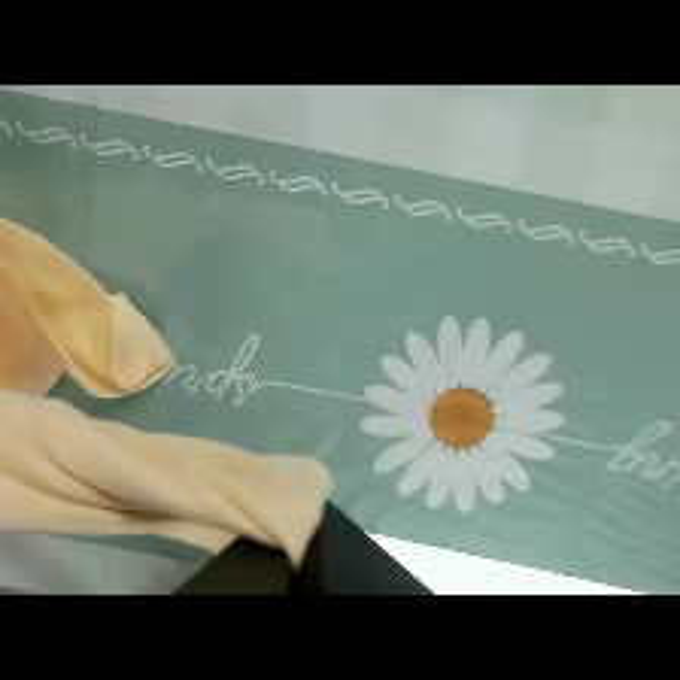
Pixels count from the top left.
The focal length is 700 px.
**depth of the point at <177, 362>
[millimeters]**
441 mm.

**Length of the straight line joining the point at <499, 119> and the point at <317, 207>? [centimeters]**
11.6 cm.

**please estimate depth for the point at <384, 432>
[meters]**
0.454 m.

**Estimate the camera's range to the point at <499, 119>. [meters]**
0.402 m.

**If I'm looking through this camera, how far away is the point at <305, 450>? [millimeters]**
458 mm.

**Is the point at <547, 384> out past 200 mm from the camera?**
Yes.

